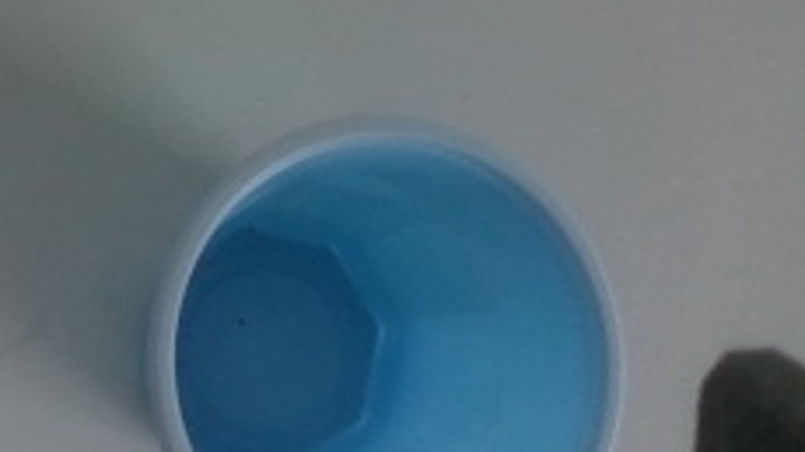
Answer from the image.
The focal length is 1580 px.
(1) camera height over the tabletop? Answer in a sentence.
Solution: It's 297 millimetres up.
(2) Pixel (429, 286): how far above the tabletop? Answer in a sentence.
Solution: It's 31 millimetres up.
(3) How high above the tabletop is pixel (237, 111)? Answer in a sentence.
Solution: Its height is 0 millimetres.
